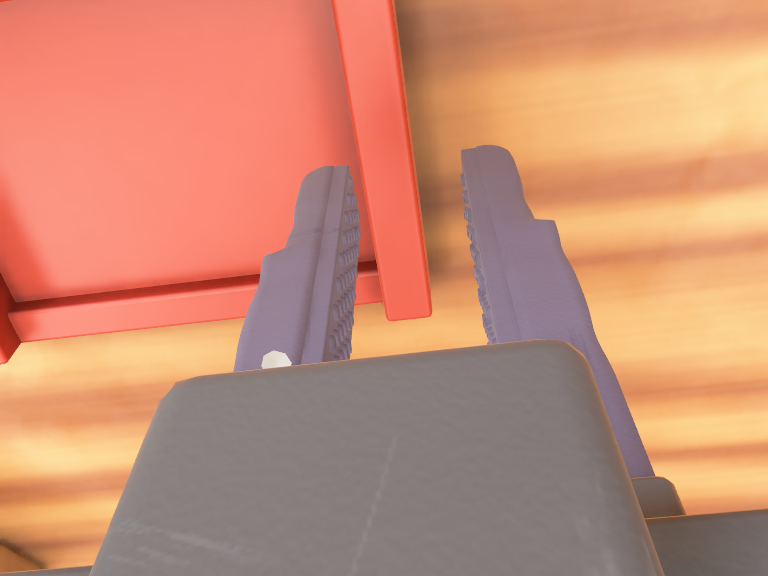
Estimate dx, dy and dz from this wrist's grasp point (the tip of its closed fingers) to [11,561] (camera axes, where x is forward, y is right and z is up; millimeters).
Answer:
(208, -201, -166)

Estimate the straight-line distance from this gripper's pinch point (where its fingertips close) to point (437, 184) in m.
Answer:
0.098

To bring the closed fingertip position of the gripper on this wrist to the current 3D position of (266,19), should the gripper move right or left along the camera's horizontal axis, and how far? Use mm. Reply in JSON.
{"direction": "left", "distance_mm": 42}

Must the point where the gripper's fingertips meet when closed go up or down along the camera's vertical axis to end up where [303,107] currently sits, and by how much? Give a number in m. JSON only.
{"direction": "up", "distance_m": 0.037}

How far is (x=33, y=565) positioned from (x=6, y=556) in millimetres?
16

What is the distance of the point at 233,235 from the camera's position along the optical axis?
0.265 metres

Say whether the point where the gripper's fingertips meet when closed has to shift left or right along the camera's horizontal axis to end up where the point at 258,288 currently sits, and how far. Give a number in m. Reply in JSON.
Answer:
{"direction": "left", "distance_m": 0.027}

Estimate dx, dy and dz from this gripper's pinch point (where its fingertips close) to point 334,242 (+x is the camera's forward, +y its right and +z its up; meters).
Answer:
(-0.034, -0.015, -0.015)

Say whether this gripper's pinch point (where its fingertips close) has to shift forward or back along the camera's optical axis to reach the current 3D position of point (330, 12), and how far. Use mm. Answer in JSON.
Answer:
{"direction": "forward", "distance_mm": 55}

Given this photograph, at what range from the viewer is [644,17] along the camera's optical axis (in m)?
0.230

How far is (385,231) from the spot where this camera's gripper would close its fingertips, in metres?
0.073

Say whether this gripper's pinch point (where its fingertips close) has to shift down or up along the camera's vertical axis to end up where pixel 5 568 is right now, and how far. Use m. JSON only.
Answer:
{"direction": "down", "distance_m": 0.168}

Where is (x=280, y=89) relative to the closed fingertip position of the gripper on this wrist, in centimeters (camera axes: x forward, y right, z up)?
(6.8, -4.0, 4.2)

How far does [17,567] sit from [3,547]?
0.042 feet

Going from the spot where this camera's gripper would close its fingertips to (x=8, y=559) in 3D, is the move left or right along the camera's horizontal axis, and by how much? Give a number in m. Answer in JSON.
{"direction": "left", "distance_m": 0.202}

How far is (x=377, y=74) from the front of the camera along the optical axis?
211mm

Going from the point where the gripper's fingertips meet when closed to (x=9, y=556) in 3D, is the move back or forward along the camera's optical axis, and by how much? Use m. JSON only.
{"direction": "forward", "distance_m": 0.209}

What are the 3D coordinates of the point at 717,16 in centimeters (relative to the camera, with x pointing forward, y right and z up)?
(23.0, 10.7, 8.7)

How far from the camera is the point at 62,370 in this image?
0.314 m
